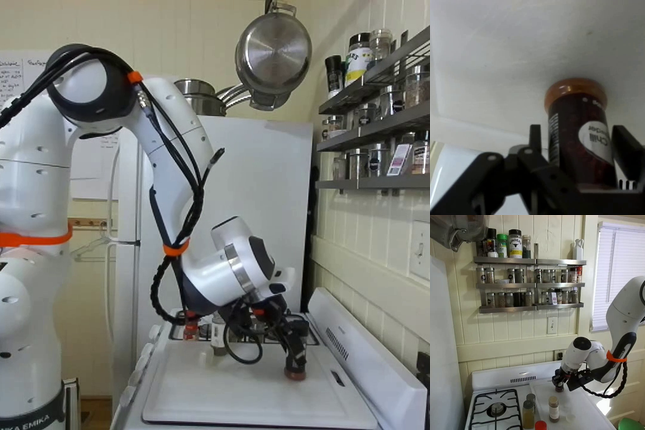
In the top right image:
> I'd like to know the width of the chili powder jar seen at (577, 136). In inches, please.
About 1.7 in
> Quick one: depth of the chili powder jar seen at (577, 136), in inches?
About 5.9 in
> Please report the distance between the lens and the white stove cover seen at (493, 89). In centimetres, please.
About 19.6 cm
